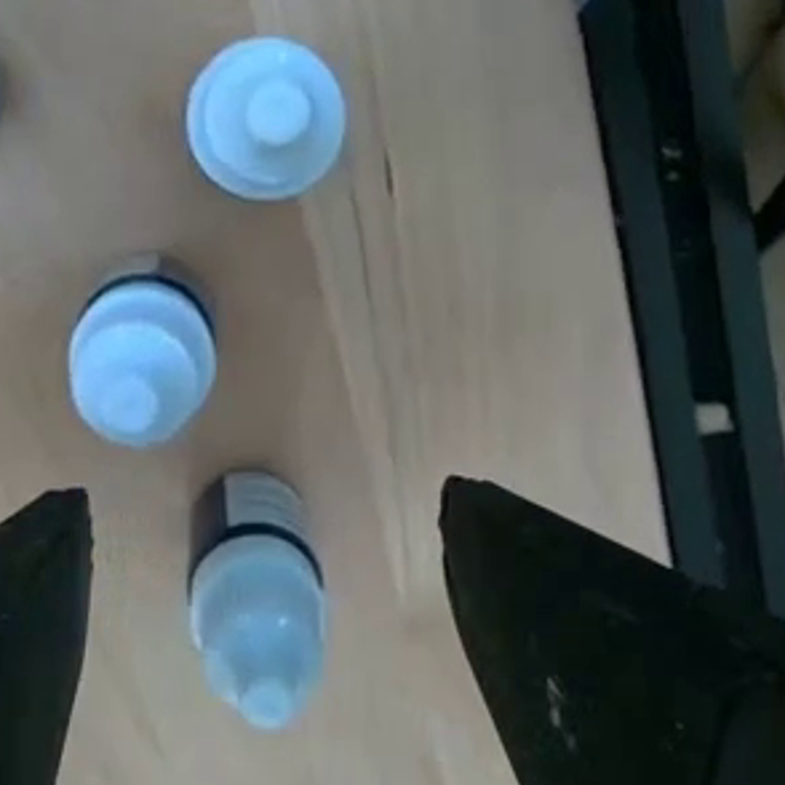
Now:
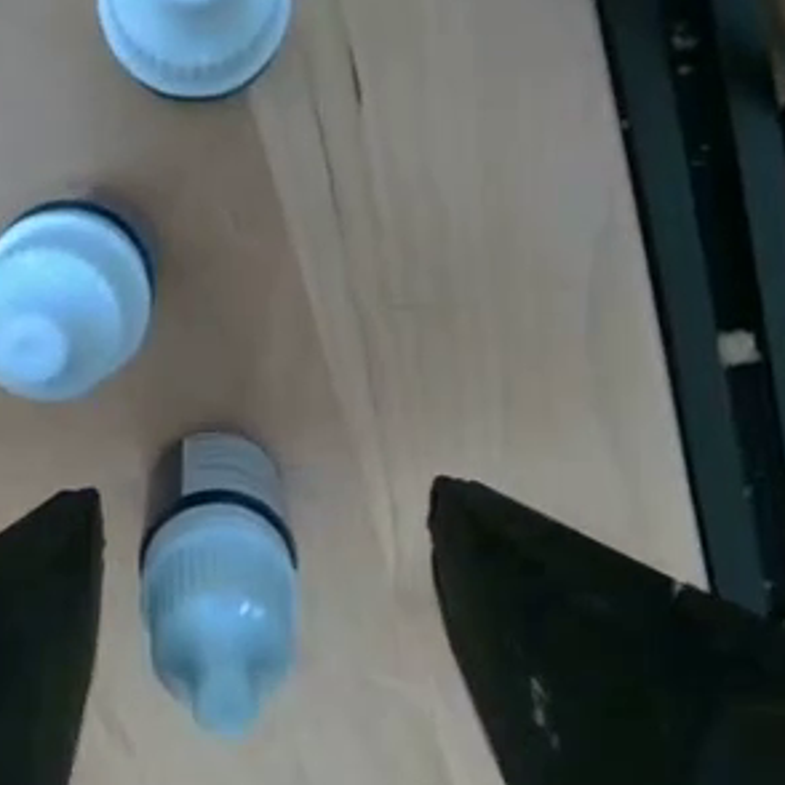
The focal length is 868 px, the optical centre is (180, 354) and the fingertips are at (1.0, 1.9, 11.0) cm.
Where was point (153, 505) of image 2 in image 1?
[200, 534]
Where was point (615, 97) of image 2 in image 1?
[611, 199]
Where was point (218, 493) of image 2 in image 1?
[258, 526]
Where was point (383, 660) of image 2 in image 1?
[390, 676]
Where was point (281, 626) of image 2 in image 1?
[312, 640]
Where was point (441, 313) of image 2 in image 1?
[454, 378]
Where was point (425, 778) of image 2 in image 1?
[424, 784]
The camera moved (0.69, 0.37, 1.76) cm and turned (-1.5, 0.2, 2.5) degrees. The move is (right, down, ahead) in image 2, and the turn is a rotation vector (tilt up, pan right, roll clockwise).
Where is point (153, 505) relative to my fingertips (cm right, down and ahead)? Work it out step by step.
Same point in image 1: (200, 534)
Lens distortion: small
Without the rotation = (200, 534) rotated by (1.5, -0.2, -2.5) degrees = (204, 509)
Disparity in x = 204 − 153 = 51 px
Pixels from centre = 204 − 180 = 24 px
Depth = (focal length × move right − pixels from centre × move ahead) / disparity = (868 × 0.69 − 24 × 1.76) / 51 = (598.92 − 42.24) / 51 = 556.68 / 51 = 10.9 cm
Right of the camera = (x − centre x) × depth / focal length = (153 − 180) × 10.9 / 868 = -0.3 cm
Down from the camera = (y − centre y) × depth / focal length = (505 − 354) × 10.9 / 868 = 1.9 cm
From the fingertips = (right, down, depth) − fingertips = (-0.3, 1.9, 10.9) − (1.0, 1.9, 11.0) = (-1.3, 0.0, -0.1) cm
Between the fingers? yes
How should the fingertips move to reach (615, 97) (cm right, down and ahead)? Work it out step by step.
Same point in image 1: (611, 199)
Lens distortion: small
Without the rotation = (611, 199) rotated by (1.5, -0.2, -2.5) degrees = (602, 157)
Disparity in y = 157 − 97 = 60 px
Pixels from centre = 157 − 354 = -197 px
Depth = (focal length × move down − pixels from centre × move ahead) / disparity = (868 × 0.37 − (-197) × 1.76) / 60 = (321.16 − (-346.72)) / 60 = 667.88 / 60 = 11.1 cm
Right of the camera = (x − centre x) × depth / focal length = (615 − 180) × 11.1 / 868 = 5.6 cm
Down from the camera = (y − centre y) × depth / focal length = (97 − 354) × 11.1 / 868 = -3.3 cm
From the fingertips = (right, down, depth) − fingertips = (5.6, -3.3, 11.1) − (1.0, 1.9, 11.0) = (4.6, -5.2, 0.1) cm
Between the fingers? no
